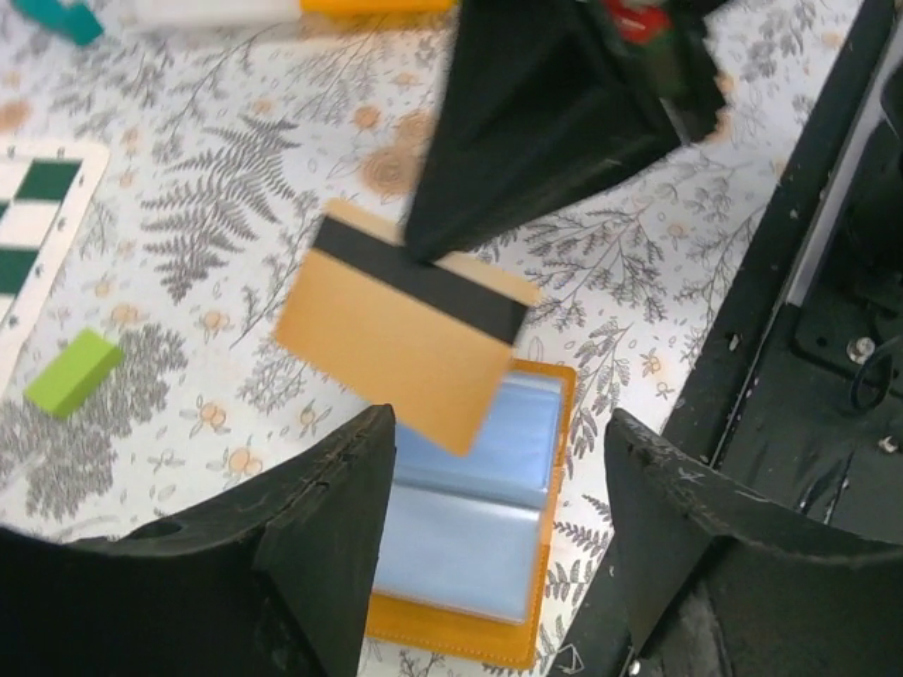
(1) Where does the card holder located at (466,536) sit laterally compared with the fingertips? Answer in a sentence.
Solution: With respect to the gripper tips, the lateral displacement of the card holder located at (466,536) is 16 mm to the left.
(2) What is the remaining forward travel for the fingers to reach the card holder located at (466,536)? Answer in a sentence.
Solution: Looking down the gripper's axis, the fingertips are behind the card holder located at (466,536) by 33 mm.
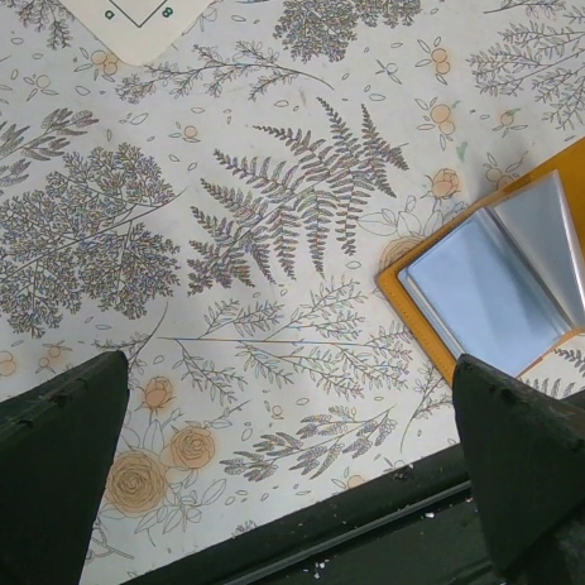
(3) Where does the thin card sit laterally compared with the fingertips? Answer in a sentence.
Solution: With respect to the gripper tips, the lateral displacement of the thin card is 94 mm to the left.
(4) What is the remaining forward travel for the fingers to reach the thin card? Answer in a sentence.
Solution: Looking down the gripper's axis, the fingertips are behind the thin card by 260 mm.
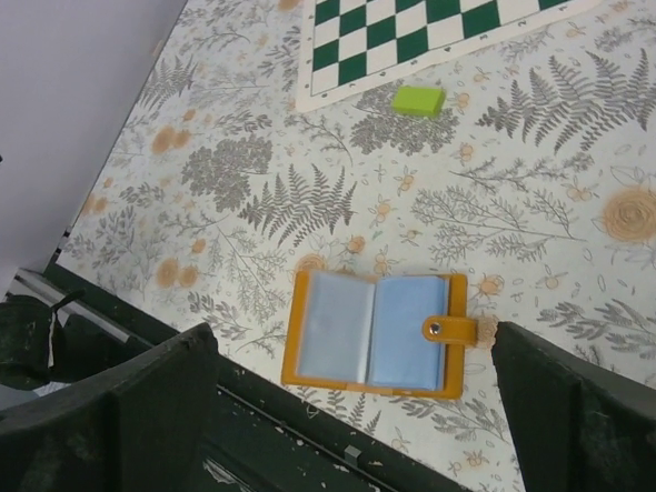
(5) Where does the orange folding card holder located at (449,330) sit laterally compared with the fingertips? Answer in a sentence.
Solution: With respect to the gripper tips, the lateral displacement of the orange folding card holder is 72 mm to the right.
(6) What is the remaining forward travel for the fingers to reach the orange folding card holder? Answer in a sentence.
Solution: Looking down the gripper's axis, the fingertips are behind the orange folding card holder by 124 mm.
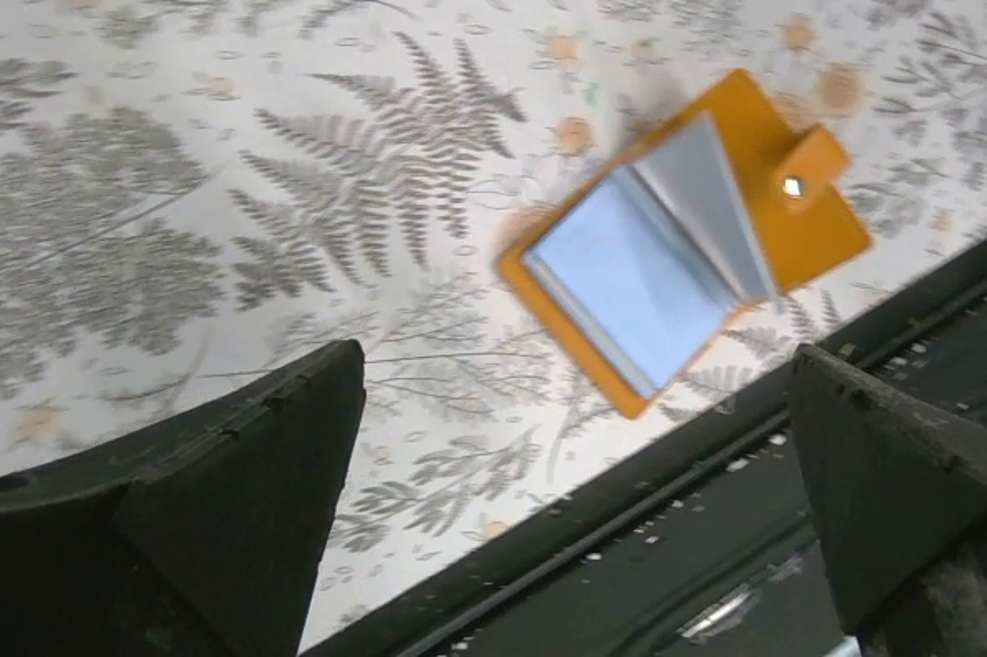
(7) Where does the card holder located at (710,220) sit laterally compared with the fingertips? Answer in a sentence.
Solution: With respect to the gripper tips, the lateral displacement of the card holder located at (710,220) is 63 mm to the right.
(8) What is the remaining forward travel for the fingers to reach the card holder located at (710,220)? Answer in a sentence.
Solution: Looking down the gripper's axis, the fingertips are behind the card holder located at (710,220) by 151 mm.
